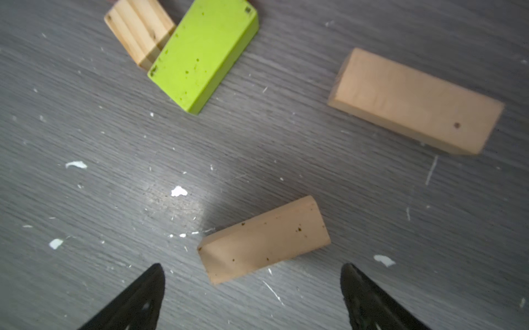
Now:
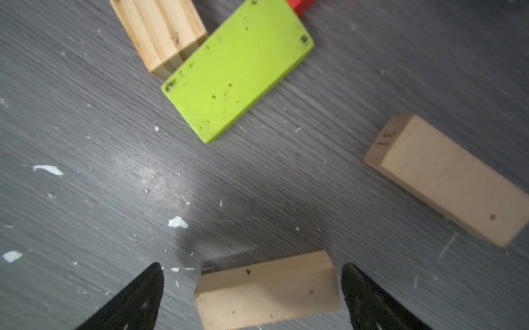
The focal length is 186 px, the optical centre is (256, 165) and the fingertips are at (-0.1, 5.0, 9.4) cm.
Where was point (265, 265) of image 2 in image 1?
[257, 217]
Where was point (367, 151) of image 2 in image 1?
[328, 95]
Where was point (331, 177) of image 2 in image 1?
[302, 125]
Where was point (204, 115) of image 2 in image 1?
[181, 89]
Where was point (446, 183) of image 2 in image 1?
[400, 102]
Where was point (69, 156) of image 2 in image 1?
[90, 151]
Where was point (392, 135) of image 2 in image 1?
[341, 72]
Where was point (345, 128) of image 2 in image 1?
[305, 79]
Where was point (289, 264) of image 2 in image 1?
[277, 210]
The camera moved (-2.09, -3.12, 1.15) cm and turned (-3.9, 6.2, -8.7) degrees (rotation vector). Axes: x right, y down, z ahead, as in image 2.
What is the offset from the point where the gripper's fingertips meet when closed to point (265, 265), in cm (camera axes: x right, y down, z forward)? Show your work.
Match in image 1: (257, 217)
Lens distortion: small
With the camera's turn undone = (257, 217) rotated by (3.9, -6.2, 8.7) degrees = (230, 202)
Shift in y = 202 − 265 = -63 px
Pixels from centre = 202 − 165 = 37 px
Depth = (focal length × move down − pixels from centre × move ahead) / shift = (186 × (-3.12) − 37 × 1.15) / (-63) = (-580.32 − 42.55) / (-63) = -622.87 / (-63) = 9.9 cm
Right of the camera ≈ 0.5 cm
Down from the camera ≈ 5.0 cm
From the fingertips = (right, down, depth) − fingertips = (0.5, 5.0, 9.9) − (-0.1, 5.0, 9.4) = (0.6, 0.0, 0.5) cm
If I closed now, would that point be between the fingertips? yes
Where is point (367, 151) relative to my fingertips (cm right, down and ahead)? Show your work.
Match in image 1: (328, 95)
Lens distortion: small
With the camera's turn undone = (328, 95) rotated by (3.9, -6.2, 8.7) degrees = (318, 93)
Shift in y = 93 − 151 = -58 px
Pixels from centre = 93 − 165 = -72 px
Depth = (focal length × move down − pixels from centre × move ahead) / shift = (186 × (-3.12) − (-72) × 1.15) / (-58) = (-580.32 − (-82.8)) / (-58) = -497.52 / (-58) = 8.6 cm
Right of the camera = (x − centre x) × depth / focal length = (367 − 256) × 8.6 / 186 = 5.1 cm
Down from the camera = (y − centre y) × depth / focal length = (151 − 165) × 8.6 / 186 = -0.6 cm
From the fingertips = (right, down, depth) − fingertips = (5.1, -0.6, 8.6) − (-0.1, 5.0, 9.4) = (5.2, -5.6, -0.8) cm
If I closed now, would that point be between the fingertips? no
